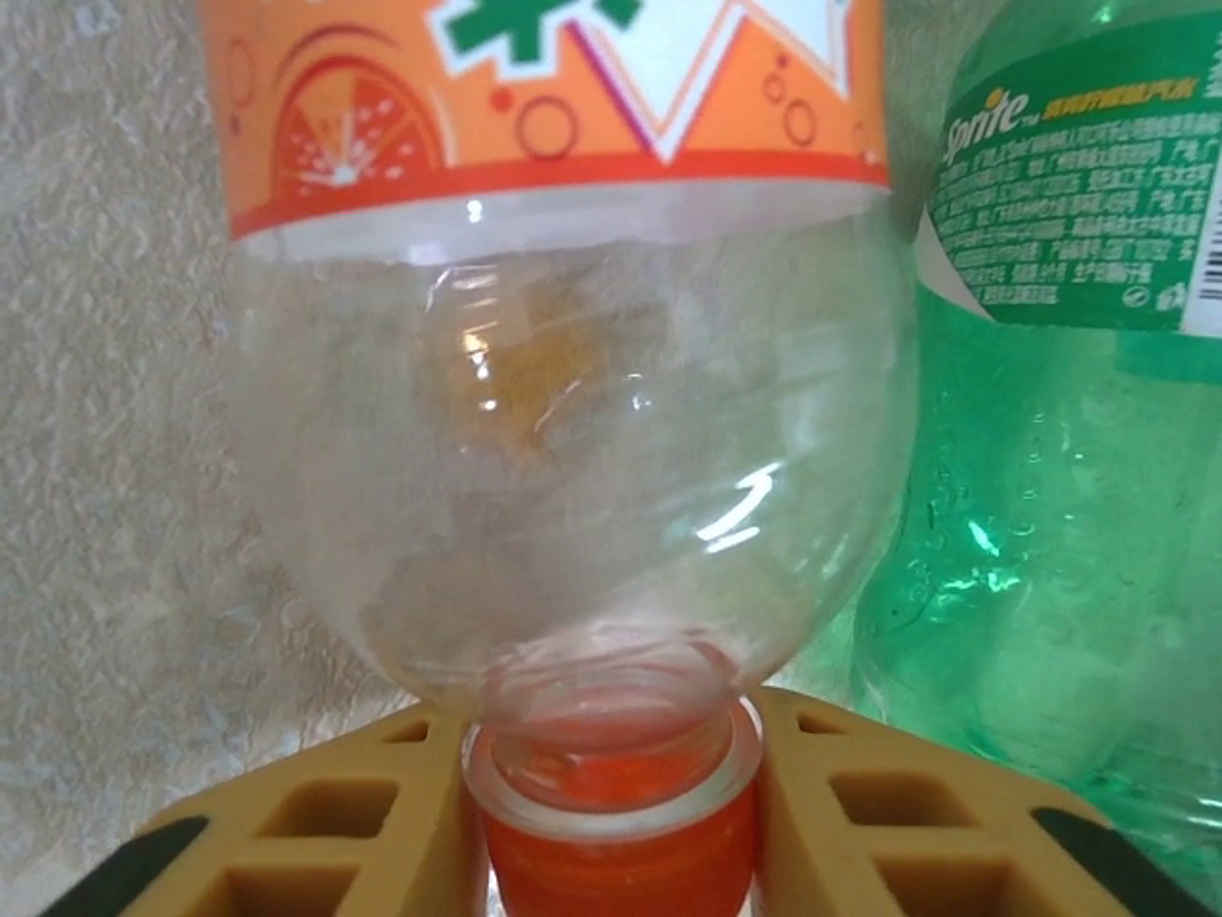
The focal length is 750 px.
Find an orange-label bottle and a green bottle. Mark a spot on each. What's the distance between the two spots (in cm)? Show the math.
Orange-label bottle: at (350, 104), depth: about 4.6 cm
Green bottle: at (1041, 610), depth: about 8.4 cm
Gap across the image: about 7.6 cm
Depth gap = 8.4 - 4.6 = 3.8 cm
Total distance = sqrt(gap across the image^2 + depth gap^2) = sqrt(7.6^2 + 3.8^2) = 8.5 cm
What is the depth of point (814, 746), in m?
0.074
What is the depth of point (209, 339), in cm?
9.1
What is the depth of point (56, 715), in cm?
9.2
